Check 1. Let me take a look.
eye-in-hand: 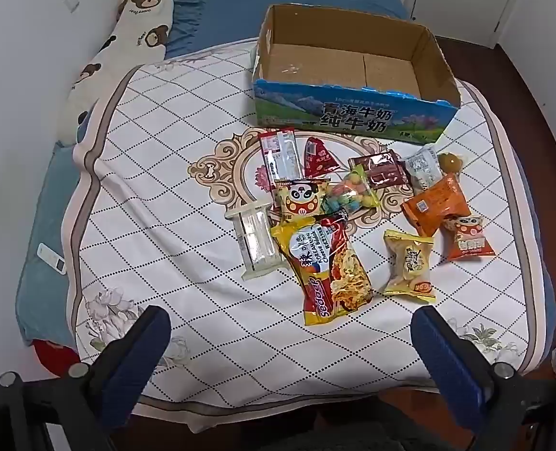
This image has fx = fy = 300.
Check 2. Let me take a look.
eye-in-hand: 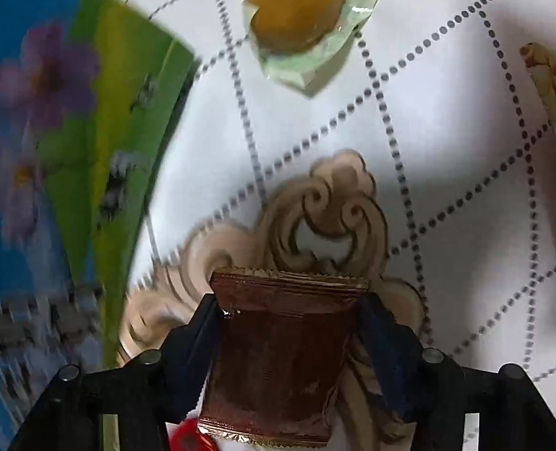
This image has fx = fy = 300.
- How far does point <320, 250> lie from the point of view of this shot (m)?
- Around 0.104m.
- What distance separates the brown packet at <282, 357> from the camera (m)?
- Around 0.097m.
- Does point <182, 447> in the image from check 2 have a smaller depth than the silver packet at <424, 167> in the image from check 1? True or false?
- True.
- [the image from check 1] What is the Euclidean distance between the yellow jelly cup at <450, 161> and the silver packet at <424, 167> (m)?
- Around 0.054m.
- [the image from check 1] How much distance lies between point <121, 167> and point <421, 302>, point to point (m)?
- Around 0.476m.
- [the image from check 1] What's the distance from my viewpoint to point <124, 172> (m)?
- Around 0.409m.
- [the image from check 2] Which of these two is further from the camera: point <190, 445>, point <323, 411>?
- Point <190, 445>.
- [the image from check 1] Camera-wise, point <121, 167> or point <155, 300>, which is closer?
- Point <155, 300>.
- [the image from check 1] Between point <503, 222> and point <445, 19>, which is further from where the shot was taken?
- Point <445, 19>.
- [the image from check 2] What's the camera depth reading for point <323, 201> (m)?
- Around 0.102m.
